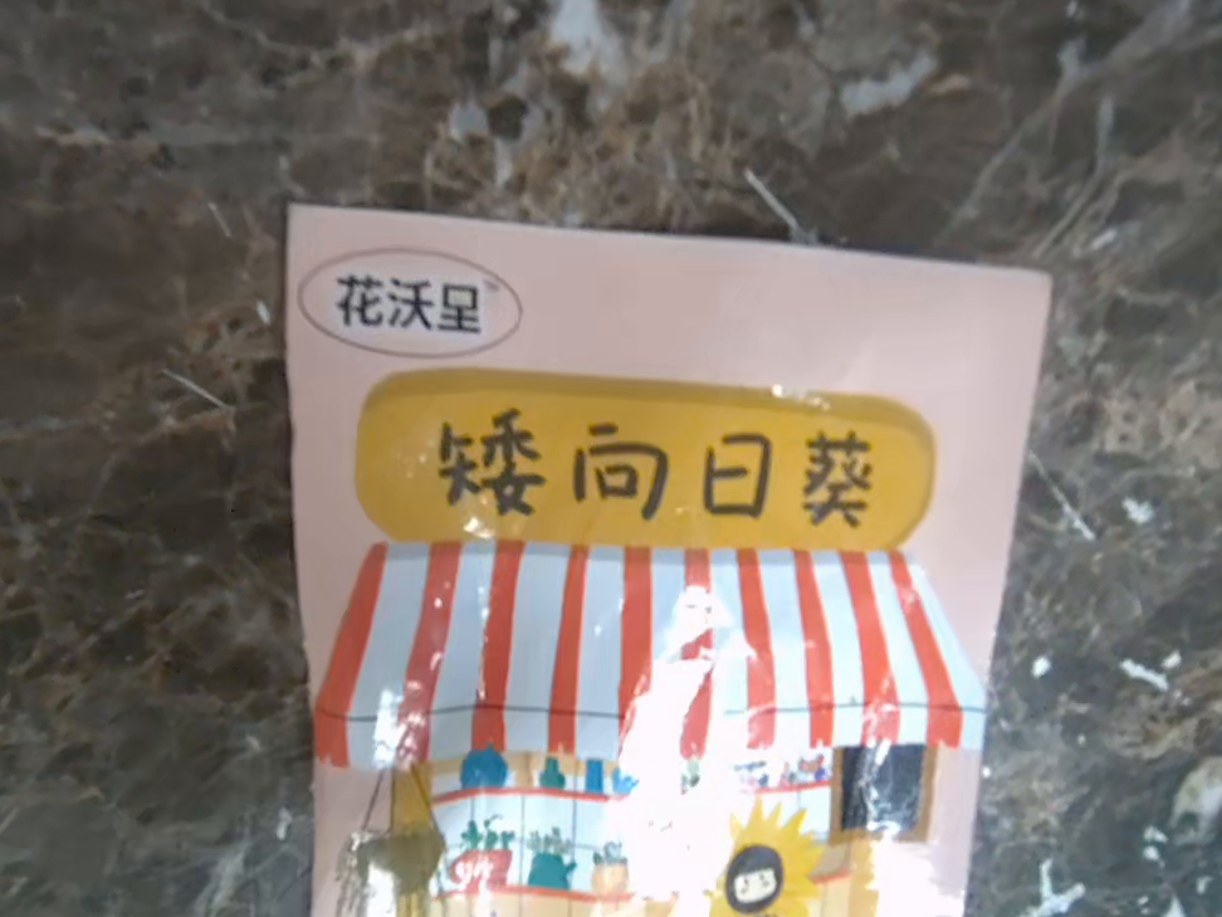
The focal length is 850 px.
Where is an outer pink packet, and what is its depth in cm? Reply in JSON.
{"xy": [654, 463], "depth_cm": 12.5}
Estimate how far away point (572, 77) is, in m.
0.118
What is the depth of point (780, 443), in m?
0.128
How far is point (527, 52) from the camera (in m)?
0.117
